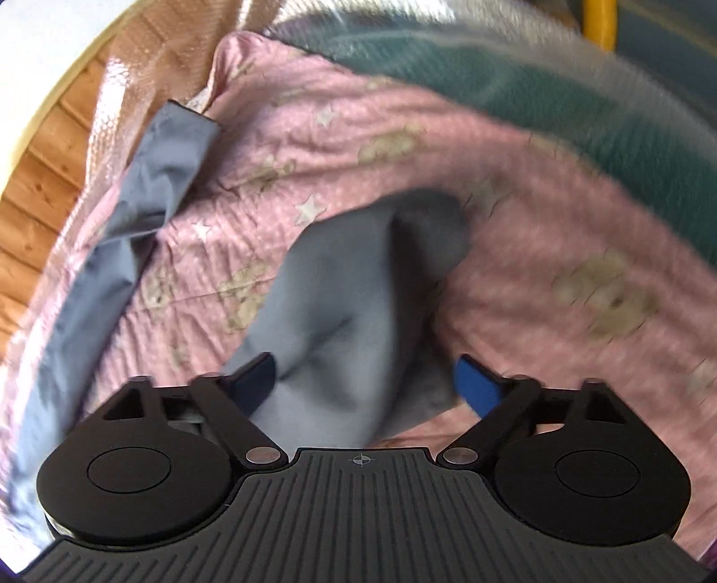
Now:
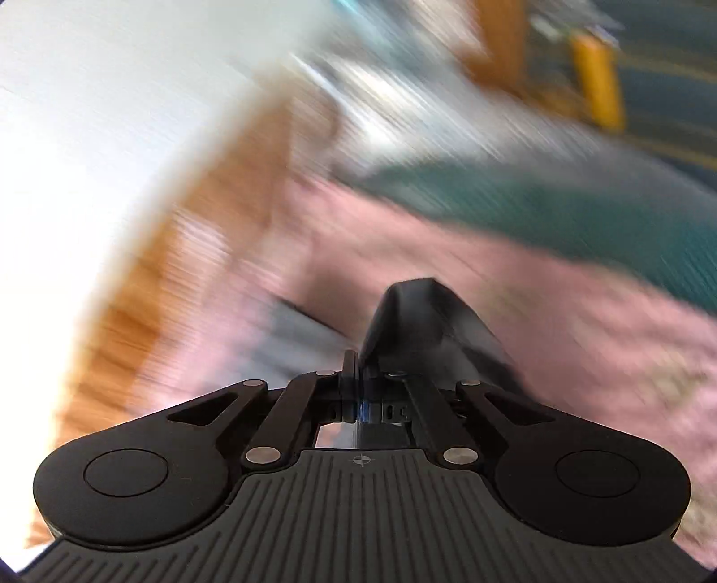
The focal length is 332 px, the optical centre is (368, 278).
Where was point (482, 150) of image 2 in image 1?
[476, 26]
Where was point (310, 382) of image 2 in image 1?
on the gripper
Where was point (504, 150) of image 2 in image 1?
[501, 31]
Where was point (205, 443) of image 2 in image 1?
on the gripper
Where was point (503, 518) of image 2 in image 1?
on the gripper
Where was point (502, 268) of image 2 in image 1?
[460, 126]
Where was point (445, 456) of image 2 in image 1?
on the gripper
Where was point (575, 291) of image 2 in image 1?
[541, 169]
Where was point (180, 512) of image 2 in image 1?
on the gripper
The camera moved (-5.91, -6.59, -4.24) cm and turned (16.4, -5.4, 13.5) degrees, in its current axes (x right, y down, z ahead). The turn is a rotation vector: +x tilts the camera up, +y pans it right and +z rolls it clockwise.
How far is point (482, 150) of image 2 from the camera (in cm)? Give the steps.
Same point in image 1: (476, 26)
Lens distortion: too large to triangulate
Depth ≈ 42.3 cm
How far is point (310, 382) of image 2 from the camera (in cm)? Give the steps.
Same point in image 1: it moves with the camera, so can't triangulate
Depth ≈ 8.9 cm
